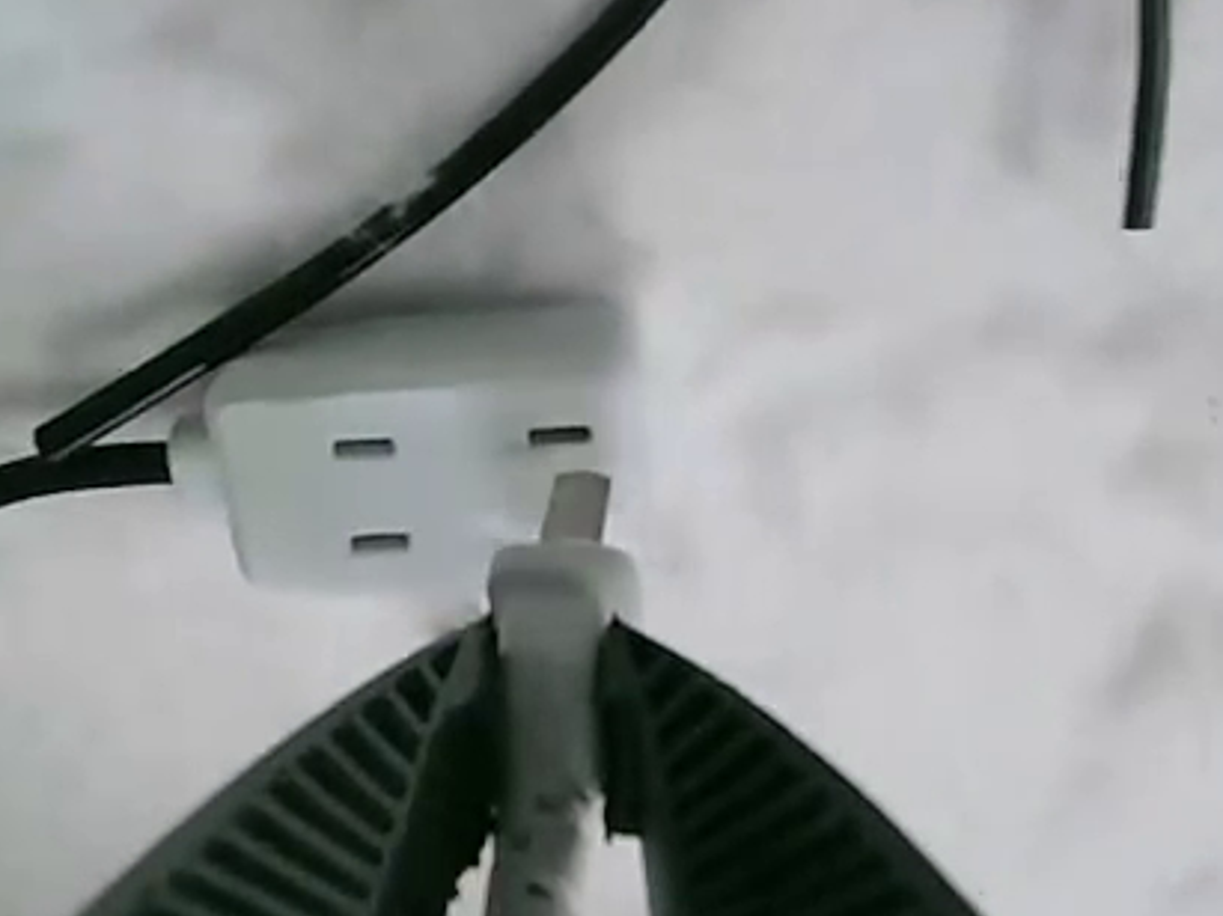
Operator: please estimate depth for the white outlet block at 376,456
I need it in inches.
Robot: It's about 6.7 in away.
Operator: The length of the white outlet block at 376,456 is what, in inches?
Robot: My estimate is 2.3 in.
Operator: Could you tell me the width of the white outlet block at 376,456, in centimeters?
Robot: It measures about 3.6 cm.
